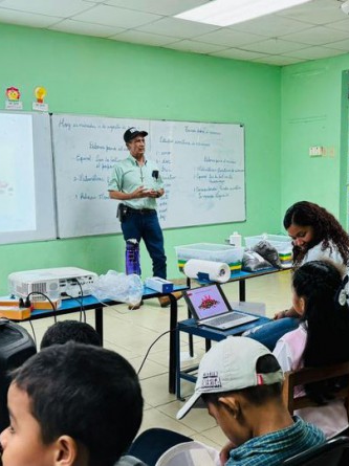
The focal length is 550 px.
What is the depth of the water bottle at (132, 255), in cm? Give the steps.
Edge pixels: (131, 238), (133, 274)
Physical span ≈ 25.0 cm
Span in the image = sqrt((133 - 131)^2 + (274 - 238)^2) = 36 px
Distance from the camera = focal length * physical span / span in the image = 550 * 25.0 / 36 = 381.9 cm
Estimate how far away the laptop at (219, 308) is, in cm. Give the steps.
Edge pixels: (184, 295), (258, 317)
Physical span ≈ 41.2 cm
Span in the image = sqrt((258 - 184)^2 + (317 - 295)^2) = 77 px
Distance from the camera = focal length * physical span / span in the image = 550 * 41.2 / 77 = 294.3 cm
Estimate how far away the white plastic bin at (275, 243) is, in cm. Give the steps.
Edge pixels: (245, 246), (292, 251)
Physical span ≈ 36.1 cm
Span in the image = sqrt((292 - 245)^2 + (251 - 246)^2) = 47 px
Distance from the camera = focal length * physical span / span in the image = 550 * 36.1 / 47 = 422.4 cm
